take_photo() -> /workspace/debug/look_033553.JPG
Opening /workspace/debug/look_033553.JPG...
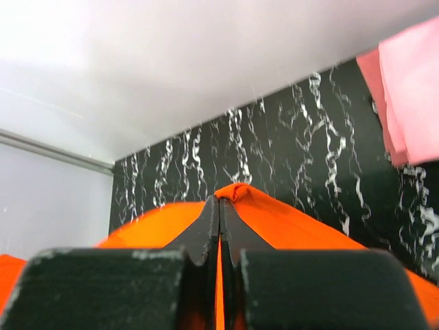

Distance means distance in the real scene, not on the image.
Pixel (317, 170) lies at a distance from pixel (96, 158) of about 29.3 inches.
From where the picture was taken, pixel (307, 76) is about 24.3 inches away.
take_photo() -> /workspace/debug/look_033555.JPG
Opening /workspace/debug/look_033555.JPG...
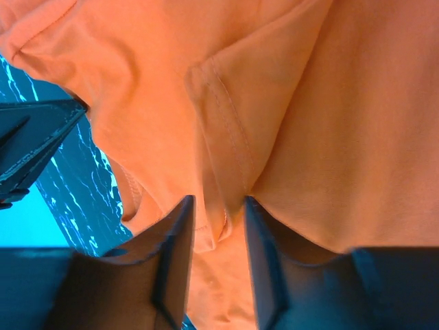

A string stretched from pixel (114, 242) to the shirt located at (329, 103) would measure 11.5 inches.
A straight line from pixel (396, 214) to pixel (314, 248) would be 2.3 inches long.
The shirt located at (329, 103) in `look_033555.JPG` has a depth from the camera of 4.3 inches.
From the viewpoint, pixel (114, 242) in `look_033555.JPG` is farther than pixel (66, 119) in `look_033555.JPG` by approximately 5.1 inches.
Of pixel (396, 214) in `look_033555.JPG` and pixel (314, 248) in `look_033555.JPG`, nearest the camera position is pixel (314, 248) in `look_033555.JPG`.
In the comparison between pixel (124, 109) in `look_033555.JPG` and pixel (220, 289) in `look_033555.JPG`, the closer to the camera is pixel (124, 109) in `look_033555.JPG`.
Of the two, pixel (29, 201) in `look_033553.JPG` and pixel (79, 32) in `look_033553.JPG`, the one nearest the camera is pixel (79, 32) in `look_033553.JPG`.
